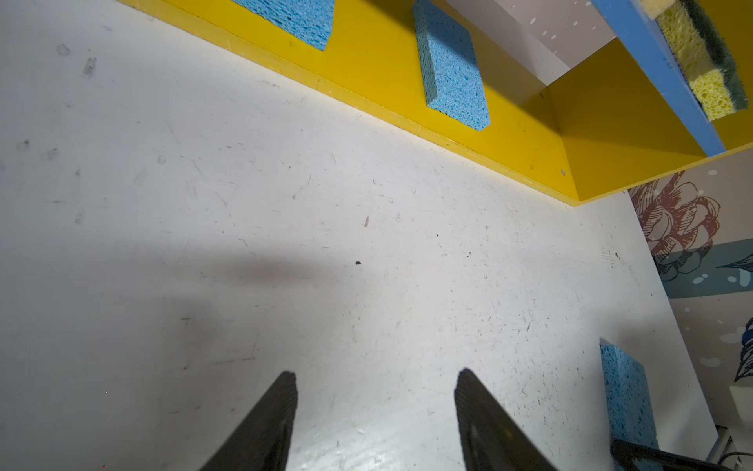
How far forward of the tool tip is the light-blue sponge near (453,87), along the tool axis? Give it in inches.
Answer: About 8.5 inches
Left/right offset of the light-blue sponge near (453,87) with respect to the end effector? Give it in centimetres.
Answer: 7.4 centimetres to the right
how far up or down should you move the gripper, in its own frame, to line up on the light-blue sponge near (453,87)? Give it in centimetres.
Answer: 8.8 centimetres up
